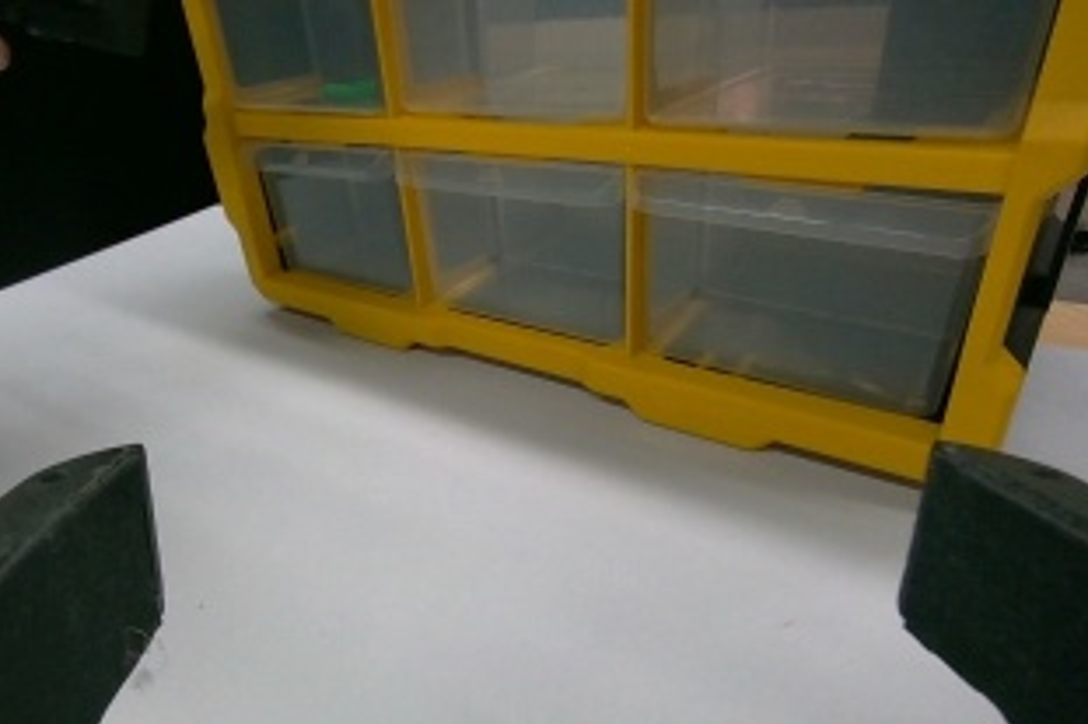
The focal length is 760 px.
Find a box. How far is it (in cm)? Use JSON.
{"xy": [809, 281], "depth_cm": 27.2}
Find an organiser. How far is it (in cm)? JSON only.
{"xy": [687, 201], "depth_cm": 27.0}
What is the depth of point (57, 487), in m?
0.081
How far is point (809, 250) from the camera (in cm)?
26.6
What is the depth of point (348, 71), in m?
0.354
